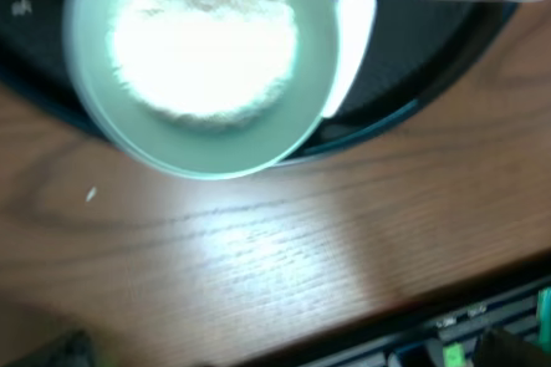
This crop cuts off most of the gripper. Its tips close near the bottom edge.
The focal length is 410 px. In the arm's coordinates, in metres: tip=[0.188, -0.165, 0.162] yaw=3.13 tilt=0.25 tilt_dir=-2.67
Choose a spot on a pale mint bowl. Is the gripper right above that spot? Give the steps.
Pale mint bowl: pixel (229, 154)
Going straight down, the gripper lands at: (226, 170)
Offset right in the image ≈ 0.001 m
Offset up in the image ≈ 0.017 m
Image right, in the arm's axes = (cos(yaw), sin(yaw)) = (cos(3.13), sin(3.13)) = (-1.000, 0.012)
Image up, in the arm's axes = (-sin(yaw), cos(yaw)) = (-0.012, -1.000)
Move = offset right × image right + offset up × image up = 0.001 × (-1.000, 0.012) + 0.017 × (-0.012, -1.000) = (-0.001, -0.017) m
New position = tip + move = (0.188, -0.165) + (-0.001, -0.017) = (0.187, -0.182) m
Length of the move = √((-0.001)² + (-0.017)²) = 0.017 m
Lined up (within 0.02 m)? 0.017 < 0.02, so yes
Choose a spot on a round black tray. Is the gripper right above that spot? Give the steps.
Round black tray: pixel (0, 19)
Going straight down, the gripper lands at: (226, 170)
Offset right in the image ≈ -0.109 m
Offset up in the image ≈ 0.084 m
Image right, in the arm's axes = (cos(yaw), sin(yaw)) = (cos(3.13), sin(3.13)) = (-1.000, 0.012)
Image up, in the arm's axes = (-sin(yaw), cos(yaw)) = (-0.012, -1.000)
Move = offset right × image right + offset up × image up = -0.109 × (-1.000, 0.012) + 0.084 × (-0.012, -1.000) = (0.108, -0.085) m
New position = tip + move = (0.188, -0.165) + (0.108, -0.085) = (0.296, -0.250) m
Length of the move = √(0.108² + (-0.085)²) = 0.137 m
Lined up (within 0.02 m)? 0.137 ≥ 0.02, so no
